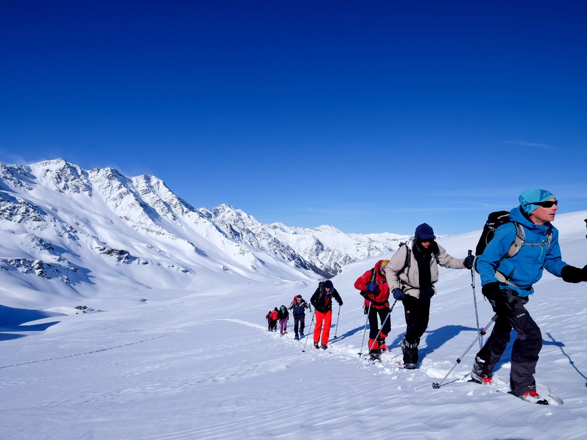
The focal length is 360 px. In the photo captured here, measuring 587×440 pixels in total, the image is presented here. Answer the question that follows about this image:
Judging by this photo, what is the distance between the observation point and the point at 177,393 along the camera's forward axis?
7.56 metres

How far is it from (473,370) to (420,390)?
76 cm

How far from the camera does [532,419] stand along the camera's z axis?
3.44 meters

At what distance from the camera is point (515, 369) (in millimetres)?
4083

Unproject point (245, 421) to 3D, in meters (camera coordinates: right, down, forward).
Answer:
(-0.65, 2.79, 5.02)

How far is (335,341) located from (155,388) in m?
6.38

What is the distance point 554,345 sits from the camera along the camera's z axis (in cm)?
606

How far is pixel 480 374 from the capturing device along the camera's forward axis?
4.69 metres

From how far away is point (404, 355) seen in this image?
6544 mm

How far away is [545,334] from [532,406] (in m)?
3.95

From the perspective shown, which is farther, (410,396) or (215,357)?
(215,357)

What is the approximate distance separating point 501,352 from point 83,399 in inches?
313

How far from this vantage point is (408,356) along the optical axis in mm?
6449

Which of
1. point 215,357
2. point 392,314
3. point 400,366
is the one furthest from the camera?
point 392,314

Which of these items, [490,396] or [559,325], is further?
[559,325]

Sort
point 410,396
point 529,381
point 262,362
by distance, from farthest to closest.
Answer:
point 262,362 > point 410,396 > point 529,381

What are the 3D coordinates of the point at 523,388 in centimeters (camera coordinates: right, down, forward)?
(262, 192, 399)

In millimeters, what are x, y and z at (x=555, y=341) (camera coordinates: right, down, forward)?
(4702, 2185, 6287)

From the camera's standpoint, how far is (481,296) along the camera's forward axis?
15.3 metres

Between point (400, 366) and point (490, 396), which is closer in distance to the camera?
point (490, 396)

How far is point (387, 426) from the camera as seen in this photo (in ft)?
12.6

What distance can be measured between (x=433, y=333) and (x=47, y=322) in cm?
7358

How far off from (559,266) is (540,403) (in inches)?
62.2
